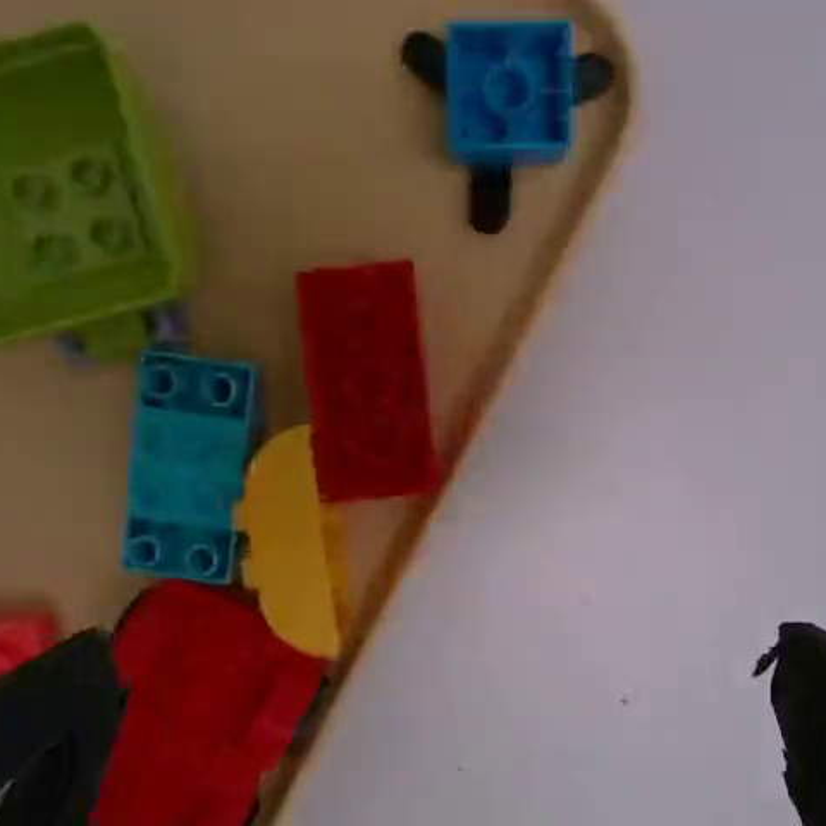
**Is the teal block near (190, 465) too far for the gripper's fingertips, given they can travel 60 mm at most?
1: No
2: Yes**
2: Yes

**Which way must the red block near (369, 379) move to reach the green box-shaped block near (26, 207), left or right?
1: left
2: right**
1: left

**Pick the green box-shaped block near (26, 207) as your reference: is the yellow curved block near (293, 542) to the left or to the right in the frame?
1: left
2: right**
2: right

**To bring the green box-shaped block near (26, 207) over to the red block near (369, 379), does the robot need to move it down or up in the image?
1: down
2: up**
1: down

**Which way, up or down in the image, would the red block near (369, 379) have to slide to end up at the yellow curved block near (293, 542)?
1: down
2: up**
1: down

